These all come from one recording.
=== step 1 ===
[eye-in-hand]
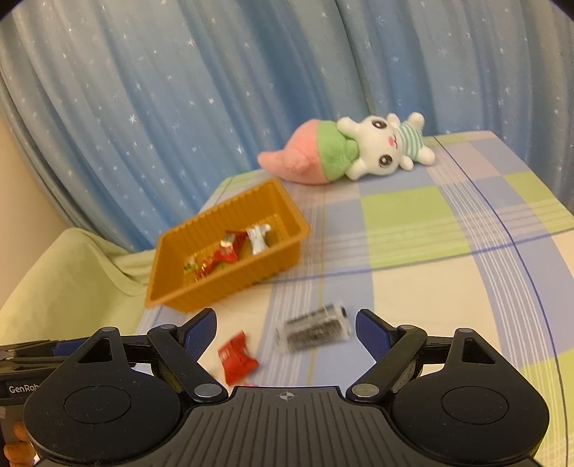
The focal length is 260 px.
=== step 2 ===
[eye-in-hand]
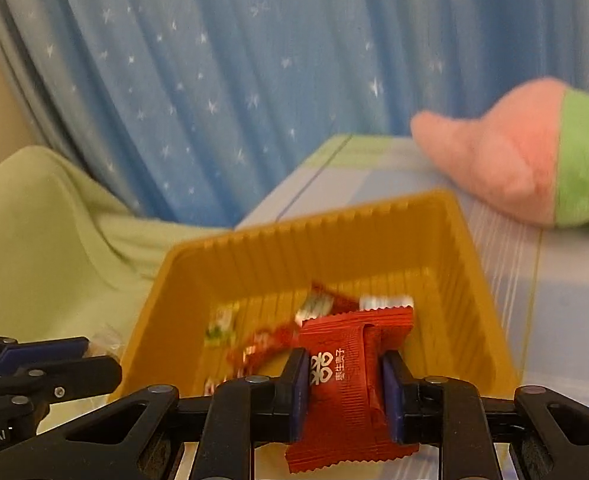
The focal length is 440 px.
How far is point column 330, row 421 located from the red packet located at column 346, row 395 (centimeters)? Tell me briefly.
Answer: It comes to 1.0 centimetres.
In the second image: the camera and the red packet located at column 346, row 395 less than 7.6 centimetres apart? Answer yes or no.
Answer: No
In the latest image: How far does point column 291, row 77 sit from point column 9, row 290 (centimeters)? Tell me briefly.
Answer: Roughly 89.9 centimetres in a straight line.
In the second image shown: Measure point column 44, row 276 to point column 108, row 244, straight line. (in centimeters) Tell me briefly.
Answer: Straight line: 21.1 centimetres.
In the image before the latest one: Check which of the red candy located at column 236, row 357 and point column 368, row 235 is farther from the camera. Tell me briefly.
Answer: Point column 368, row 235 is farther.
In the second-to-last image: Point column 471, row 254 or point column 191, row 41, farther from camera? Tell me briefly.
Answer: Point column 191, row 41 sits farther back.
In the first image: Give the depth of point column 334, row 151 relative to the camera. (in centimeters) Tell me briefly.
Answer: I'd say 48.3 centimetres.
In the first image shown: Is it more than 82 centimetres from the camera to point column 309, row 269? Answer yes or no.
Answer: No
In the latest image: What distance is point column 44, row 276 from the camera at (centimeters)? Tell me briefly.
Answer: Roughly 108.0 centimetres.
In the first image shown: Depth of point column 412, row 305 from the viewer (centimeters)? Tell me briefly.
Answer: The camera is 29.5 centimetres from point column 412, row 305.
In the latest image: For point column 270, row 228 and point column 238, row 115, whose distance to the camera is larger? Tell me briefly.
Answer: I think point column 238, row 115.
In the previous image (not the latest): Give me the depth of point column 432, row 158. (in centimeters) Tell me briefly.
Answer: 46.7 centimetres.
